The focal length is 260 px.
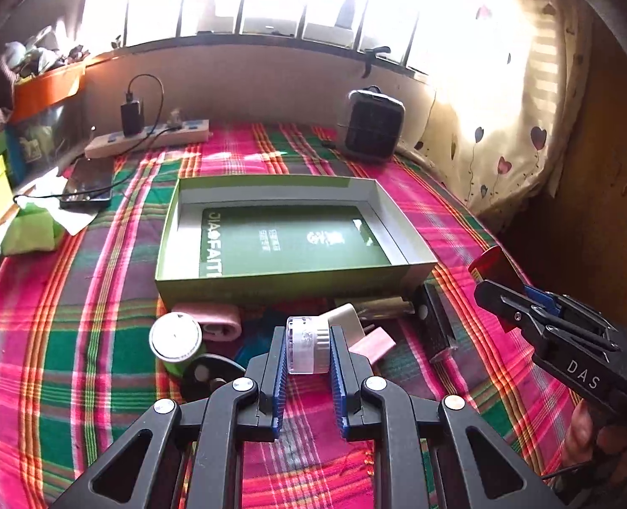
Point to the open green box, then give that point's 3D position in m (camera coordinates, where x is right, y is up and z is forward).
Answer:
[289, 272], at (-0.017, -0.012, 0.181)

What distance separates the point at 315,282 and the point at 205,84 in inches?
21.47

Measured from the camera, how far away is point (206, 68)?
0.43 m

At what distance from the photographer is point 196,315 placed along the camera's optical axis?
15.4 centimetres

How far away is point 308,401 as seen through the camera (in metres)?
0.15

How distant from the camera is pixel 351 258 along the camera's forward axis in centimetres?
25.8

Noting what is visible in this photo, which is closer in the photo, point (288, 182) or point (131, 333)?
point (131, 333)

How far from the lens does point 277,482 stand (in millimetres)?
107

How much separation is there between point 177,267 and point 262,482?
181mm

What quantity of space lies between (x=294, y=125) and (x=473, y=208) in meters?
0.49

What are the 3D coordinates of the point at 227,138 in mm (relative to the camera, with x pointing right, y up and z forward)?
(-163, 226, 444)

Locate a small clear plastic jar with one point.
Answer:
(308, 345)

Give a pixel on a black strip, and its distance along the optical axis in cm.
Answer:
(434, 324), 19.0 cm

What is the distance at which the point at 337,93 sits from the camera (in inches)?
21.52

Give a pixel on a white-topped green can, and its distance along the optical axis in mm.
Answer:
(176, 339), 132 mm

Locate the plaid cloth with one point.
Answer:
[75,318]

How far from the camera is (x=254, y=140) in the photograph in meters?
0.45

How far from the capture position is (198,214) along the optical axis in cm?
26.2

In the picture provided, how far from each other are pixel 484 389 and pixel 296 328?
19.7cm

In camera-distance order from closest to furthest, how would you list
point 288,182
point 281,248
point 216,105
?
point 281,248 < point 288,182 < point 216,105

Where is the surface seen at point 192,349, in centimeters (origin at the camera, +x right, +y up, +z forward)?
(-7.0, -5.4, 13.1)

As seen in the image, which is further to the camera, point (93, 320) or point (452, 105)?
point (452, 105)
